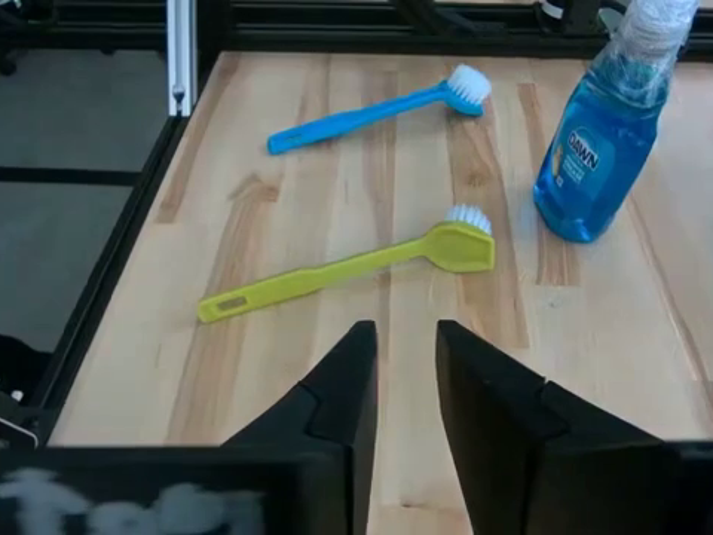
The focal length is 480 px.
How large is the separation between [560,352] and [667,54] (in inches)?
6.84

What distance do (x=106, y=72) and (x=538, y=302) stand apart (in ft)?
7.313

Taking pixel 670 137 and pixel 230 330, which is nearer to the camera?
pixel 230 330

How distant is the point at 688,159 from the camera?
39.1 cm

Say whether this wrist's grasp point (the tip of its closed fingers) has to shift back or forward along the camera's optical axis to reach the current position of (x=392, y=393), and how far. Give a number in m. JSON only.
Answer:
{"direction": "forward", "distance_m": 0.172}

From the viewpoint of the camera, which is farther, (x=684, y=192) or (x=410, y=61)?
(x=410, y=61)

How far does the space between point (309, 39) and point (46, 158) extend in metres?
1.594

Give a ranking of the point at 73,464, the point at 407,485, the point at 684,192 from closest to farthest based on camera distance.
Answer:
the point at 73,464
the point at 407,485
the point at 684,192

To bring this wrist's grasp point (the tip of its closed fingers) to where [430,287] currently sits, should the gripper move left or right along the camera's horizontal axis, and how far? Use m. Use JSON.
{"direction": "right", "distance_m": 0.036}

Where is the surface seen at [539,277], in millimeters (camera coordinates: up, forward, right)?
(-7, 326, 125)

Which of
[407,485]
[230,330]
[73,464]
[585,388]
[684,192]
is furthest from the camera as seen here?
[684,192]

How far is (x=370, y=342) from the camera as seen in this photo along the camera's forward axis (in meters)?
0.096

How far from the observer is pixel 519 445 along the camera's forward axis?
0.225 feet

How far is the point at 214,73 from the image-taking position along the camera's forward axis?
48.6cm

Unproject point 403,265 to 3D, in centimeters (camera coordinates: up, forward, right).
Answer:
(0.2, 33.6, 3.3)

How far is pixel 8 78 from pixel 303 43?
2139 millimetres

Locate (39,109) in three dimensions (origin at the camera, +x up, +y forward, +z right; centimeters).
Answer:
(61.0, 187.8, -122.2)

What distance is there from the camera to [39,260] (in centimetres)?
142.0

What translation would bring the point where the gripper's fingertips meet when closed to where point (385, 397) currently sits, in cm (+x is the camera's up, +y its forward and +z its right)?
(-5.7, 17.1, 0.3)

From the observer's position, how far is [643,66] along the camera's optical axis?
0.247 metres

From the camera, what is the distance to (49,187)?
1607mm

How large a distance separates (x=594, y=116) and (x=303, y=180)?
21.4 centimetres

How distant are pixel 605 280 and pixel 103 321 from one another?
0.334 metres

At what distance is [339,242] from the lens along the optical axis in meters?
0.349

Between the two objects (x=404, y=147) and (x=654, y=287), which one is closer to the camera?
(x=654, y=287)

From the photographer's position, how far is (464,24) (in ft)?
1.564

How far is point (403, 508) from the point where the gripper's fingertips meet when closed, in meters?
0.172
